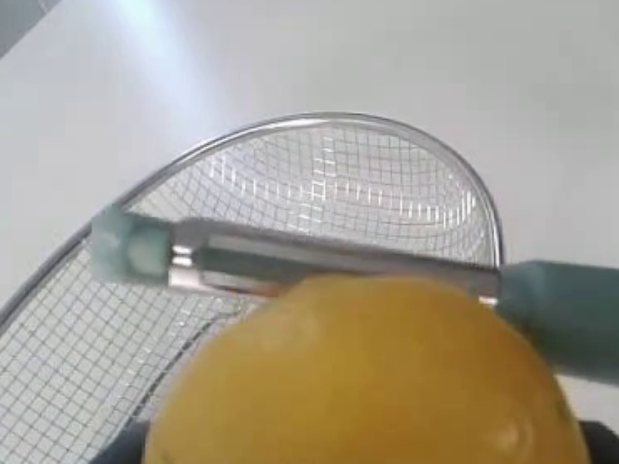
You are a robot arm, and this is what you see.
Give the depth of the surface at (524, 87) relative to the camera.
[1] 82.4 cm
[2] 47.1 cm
2
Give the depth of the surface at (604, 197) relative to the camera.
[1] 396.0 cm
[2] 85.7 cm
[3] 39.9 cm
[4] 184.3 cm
3
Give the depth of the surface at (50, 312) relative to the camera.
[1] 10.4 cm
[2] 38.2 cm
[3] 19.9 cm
2
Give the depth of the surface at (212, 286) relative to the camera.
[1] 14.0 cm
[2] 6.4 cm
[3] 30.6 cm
1
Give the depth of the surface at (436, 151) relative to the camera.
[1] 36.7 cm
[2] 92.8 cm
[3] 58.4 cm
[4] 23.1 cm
1
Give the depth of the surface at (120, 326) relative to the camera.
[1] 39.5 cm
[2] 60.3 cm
1
